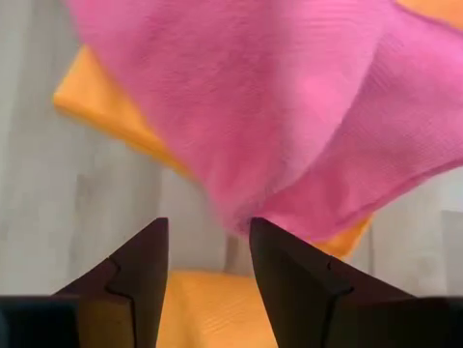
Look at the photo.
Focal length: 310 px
What forward advance puts the fingertips level with the cloth seen at column 92, row 98? Give it in centimetres. Number only.
10.4

what sideways move puts the gripper in line with the cloth seen at column 92, row 98? Give it in centimetres. Number only. Positive means right.
-6.9

Gripper vs the cloth seen at column 92, row 98 in the camera picture: move up or move down to point straight at it?
up

